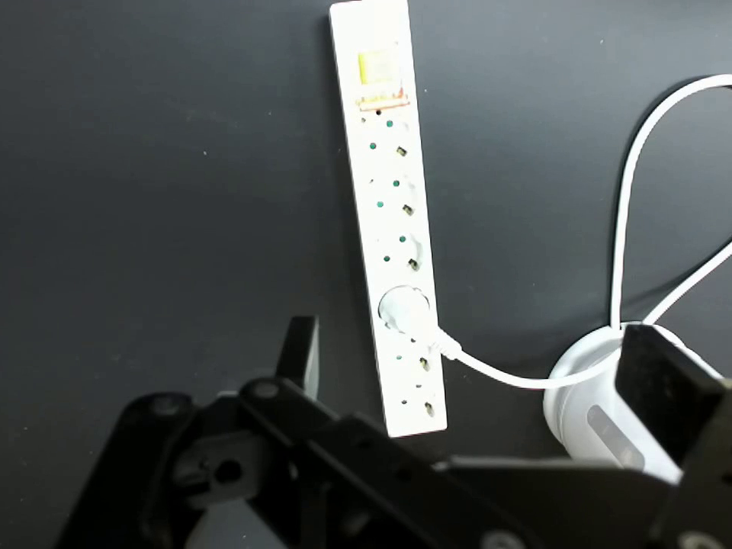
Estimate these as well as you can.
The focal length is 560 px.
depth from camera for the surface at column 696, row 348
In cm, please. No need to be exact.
Depth: 50cm.

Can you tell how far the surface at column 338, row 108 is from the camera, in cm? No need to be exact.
Maybe 41cm.

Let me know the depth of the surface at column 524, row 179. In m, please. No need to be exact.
0.44m or so.

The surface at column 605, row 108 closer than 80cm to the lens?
yes

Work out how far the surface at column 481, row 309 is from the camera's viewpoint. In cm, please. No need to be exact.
It's roughly 47cm from the lens.

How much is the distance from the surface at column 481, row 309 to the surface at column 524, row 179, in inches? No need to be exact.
roughly 4in

